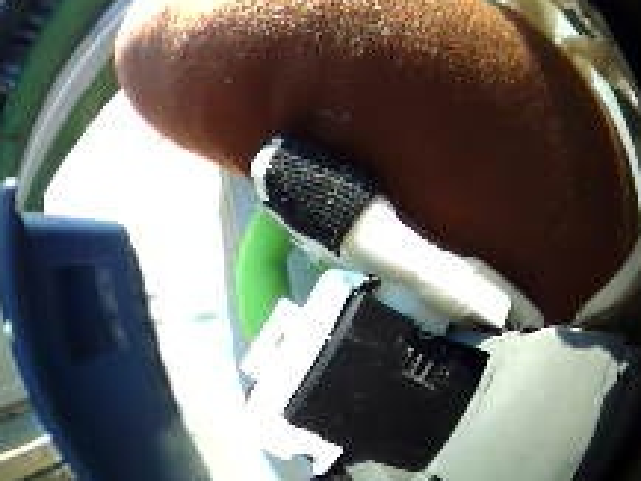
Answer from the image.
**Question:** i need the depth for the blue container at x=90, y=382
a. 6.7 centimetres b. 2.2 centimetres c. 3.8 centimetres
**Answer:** a

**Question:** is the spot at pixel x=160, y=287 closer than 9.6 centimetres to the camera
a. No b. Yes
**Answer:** a

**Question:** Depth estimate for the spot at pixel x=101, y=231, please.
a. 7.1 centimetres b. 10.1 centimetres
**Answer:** b

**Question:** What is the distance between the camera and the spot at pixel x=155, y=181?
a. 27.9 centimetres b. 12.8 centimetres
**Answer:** b

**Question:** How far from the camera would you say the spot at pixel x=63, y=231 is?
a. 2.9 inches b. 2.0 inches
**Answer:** a

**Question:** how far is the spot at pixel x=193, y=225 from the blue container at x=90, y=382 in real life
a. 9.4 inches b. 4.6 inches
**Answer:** b

